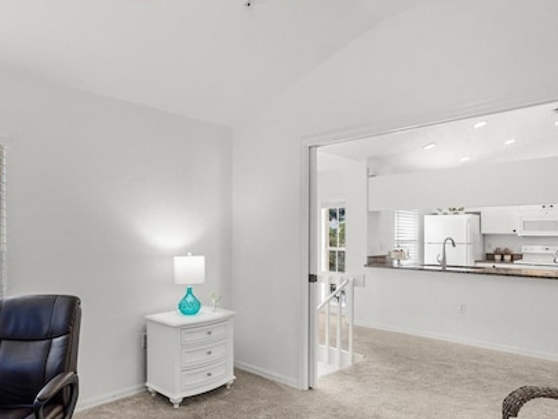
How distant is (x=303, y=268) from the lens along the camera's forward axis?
3667 millimetres

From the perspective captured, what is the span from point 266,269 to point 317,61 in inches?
73.3

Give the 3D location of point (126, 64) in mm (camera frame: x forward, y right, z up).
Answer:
(3031, -1122, 1053)

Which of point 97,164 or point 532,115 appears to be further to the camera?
point 532,115

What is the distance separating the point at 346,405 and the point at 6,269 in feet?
8.84

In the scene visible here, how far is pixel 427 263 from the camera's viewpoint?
7.28 m

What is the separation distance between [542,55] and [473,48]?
398mm

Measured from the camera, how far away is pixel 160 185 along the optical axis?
365 cm

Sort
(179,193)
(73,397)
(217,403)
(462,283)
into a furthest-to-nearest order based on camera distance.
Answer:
(462,283), (179,193), (217,403), (73,397)

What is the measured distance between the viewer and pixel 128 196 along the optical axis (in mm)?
3414

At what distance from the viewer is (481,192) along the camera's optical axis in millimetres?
5966

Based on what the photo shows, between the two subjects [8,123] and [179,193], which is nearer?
[8,123]

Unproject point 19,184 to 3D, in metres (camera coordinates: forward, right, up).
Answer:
(2.78, -1.81, 0.18)

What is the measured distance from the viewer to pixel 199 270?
11.3ft

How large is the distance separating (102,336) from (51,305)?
1.23 m

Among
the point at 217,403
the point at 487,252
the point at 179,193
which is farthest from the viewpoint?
the point at 487,252

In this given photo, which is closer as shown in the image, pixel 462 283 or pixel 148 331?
pixel 148 331

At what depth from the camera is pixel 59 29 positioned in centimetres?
255

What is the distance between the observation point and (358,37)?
135 inches

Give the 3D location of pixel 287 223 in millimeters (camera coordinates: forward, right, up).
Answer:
(3797, 60, -138)

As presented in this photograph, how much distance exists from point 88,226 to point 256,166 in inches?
65.5

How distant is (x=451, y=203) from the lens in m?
6.17

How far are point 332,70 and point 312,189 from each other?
0.98 m
